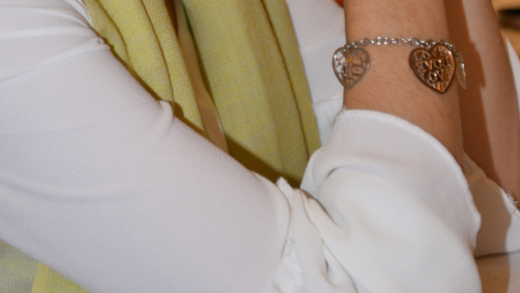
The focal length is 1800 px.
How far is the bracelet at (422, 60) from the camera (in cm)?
87.5
